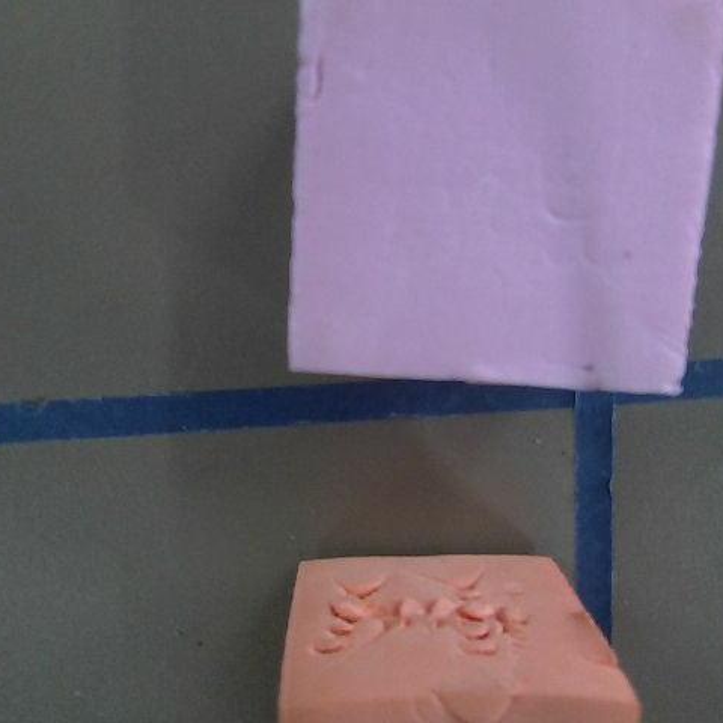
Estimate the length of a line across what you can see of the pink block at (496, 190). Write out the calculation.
Real size ≈ 6.2 cm
Endpoints: (294, 184), (706, 198)
Size in pixels = √((706 − 294)² + (198 − 184)²) = 412 px
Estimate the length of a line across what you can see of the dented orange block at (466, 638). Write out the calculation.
Real size ≈ 6.0 cm
Endpoints: (285, 638), (606, 638)
Size in pixels = 606 − 285 = 321 px
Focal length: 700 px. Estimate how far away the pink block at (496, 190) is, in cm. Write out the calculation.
Depth = focal length × real size ÷ size in pixels = 700 × 6.2 ÷ 412 = 10.5 cm
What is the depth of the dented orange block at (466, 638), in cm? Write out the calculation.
Depth = focal length × real size ÷ size in pixels = 700 × 6.0 ÷ 321 = 13.1 cm
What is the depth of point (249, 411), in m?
0.17
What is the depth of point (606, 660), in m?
0.12
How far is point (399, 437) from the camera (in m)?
0.17
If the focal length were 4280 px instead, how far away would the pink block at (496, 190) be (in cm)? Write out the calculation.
Depth = focal length × real size ÷ size in pixels = 4280 × 6.2 ÷ 412 = 64.4 cm
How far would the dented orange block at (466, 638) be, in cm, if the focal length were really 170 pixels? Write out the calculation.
Depth = focal length × real size ÷ size in pixels = 170 × 6.0 ÷ 321 = 3.2 cm
